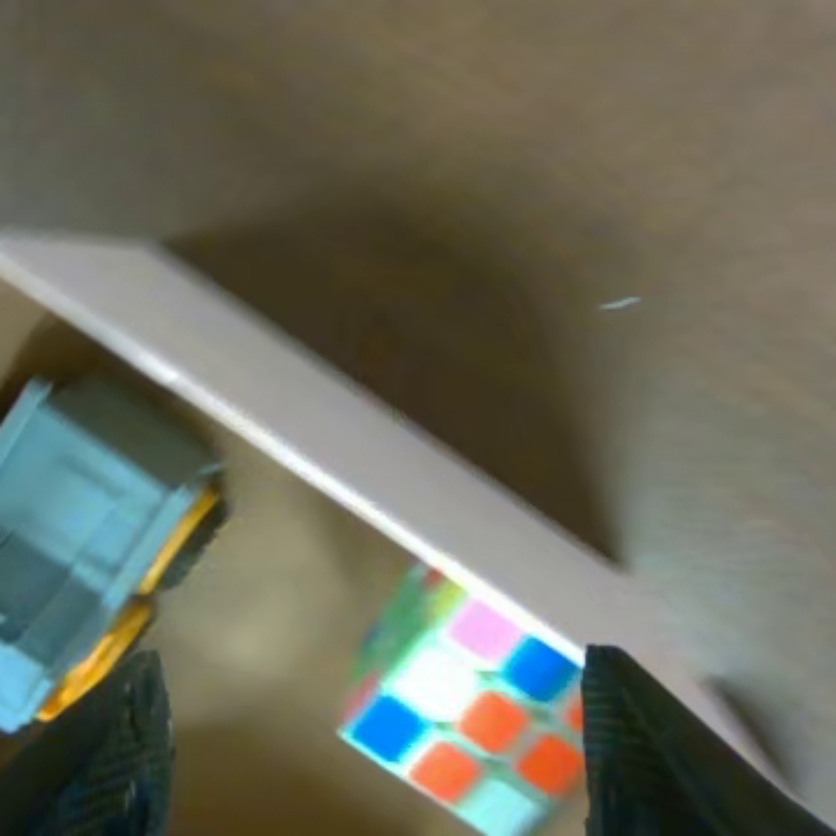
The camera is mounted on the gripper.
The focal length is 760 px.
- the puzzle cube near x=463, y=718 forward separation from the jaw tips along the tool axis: 7 cm.
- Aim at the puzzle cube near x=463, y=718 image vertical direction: Down.
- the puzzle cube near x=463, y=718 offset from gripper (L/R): Right by 3 cm.
